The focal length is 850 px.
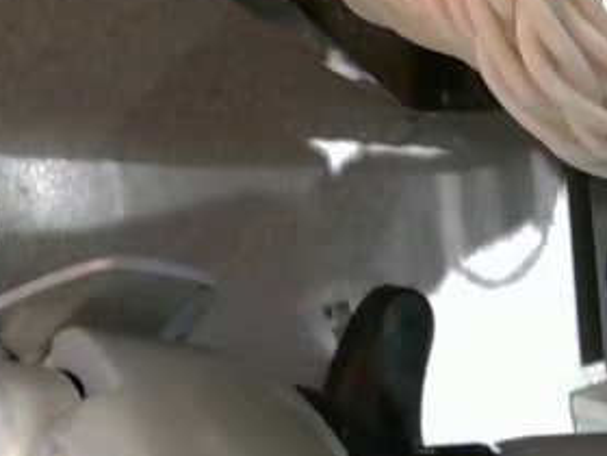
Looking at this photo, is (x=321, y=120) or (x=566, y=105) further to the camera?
(x=321, y=120)

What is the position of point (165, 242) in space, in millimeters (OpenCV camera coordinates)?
(-83, 8, 513)

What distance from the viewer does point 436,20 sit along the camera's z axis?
116 mm

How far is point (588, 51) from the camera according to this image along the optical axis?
0.336 ft

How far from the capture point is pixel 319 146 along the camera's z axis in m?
0.575

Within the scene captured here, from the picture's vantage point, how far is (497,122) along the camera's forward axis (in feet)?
2.167

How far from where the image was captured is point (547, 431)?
0.675 m

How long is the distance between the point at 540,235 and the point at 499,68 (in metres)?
0.597

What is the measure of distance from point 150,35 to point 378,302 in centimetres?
23.0

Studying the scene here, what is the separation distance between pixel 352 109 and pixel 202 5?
0.128 meters

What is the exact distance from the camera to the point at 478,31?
106mm

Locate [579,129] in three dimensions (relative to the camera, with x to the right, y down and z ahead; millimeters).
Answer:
(34, -12, 106)

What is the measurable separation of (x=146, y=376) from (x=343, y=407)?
1.340 feet

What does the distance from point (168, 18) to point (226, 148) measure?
90 mm

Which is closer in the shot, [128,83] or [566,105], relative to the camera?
[566,105]

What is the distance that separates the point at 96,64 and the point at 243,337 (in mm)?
192

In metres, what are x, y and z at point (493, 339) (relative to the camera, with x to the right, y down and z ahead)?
(0.140, 0.081, 0.646)

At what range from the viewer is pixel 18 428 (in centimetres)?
14.3

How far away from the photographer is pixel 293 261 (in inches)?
22.07

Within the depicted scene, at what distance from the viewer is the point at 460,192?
2.112ft
